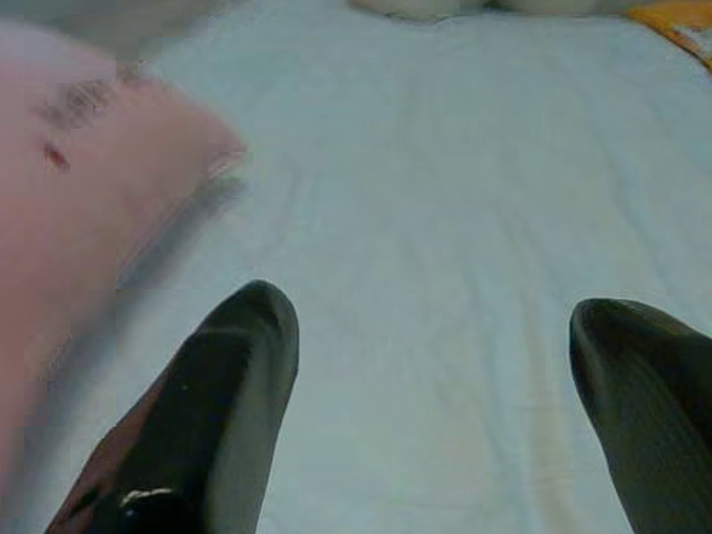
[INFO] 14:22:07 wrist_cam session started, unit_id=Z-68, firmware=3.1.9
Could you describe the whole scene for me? Two dark gripper fingers reach in from the bottom over a pale, bluish-white cloth with soft wrinkles. A blurry pink object with dark and red marks fills the left side. At the top edge there are some cream-coloured shapes and a bit of something orange-yellow in the right corner.
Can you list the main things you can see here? Two dark fingertips, pale cloth, pink object, orange-yellow item
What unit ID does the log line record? The log line records the unit ID as Z-68.
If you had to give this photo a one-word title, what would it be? Gripper
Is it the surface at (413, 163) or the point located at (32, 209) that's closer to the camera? point located at (32, 209)
